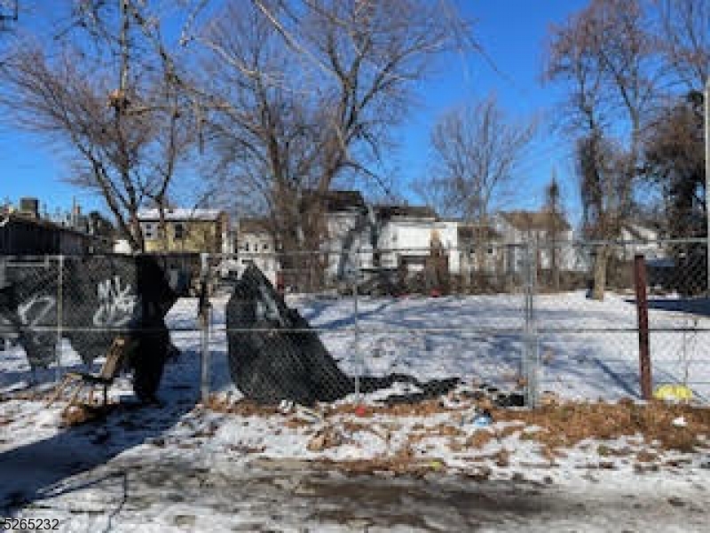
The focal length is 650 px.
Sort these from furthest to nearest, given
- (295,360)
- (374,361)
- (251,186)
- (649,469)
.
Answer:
(251,186), (374,361), (295,360), (649,469)

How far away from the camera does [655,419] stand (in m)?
6.64

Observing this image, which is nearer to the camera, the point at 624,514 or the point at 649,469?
the point at 624,514

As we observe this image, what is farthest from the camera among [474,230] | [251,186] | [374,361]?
[474,230]

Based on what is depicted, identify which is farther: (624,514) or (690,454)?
(690,454)

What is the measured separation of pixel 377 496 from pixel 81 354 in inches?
219

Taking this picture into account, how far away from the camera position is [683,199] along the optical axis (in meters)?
26.8

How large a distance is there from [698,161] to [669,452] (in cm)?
2264

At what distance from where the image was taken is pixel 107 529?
169 inches

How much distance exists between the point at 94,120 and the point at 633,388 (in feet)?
36.8

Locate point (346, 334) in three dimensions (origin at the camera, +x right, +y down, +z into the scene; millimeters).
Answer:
(-173, 1392, 13297)

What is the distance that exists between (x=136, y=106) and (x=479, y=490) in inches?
173

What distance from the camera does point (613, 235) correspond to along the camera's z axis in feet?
96.1

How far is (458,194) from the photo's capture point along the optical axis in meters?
43.2

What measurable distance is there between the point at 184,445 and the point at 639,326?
517cm

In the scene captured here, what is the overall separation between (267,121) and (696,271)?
15.6 m

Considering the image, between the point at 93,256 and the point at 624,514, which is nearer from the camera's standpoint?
the point at 624,514

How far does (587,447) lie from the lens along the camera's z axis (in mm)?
6066

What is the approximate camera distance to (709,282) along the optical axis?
29.2 ft

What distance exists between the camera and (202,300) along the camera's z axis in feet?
26.6

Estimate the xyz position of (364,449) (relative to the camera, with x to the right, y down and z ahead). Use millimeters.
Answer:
(88, 1736, 6145)

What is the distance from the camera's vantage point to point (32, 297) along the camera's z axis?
894 cm

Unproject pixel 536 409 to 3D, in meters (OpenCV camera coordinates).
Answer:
(2.00, 1.58, 7.15)
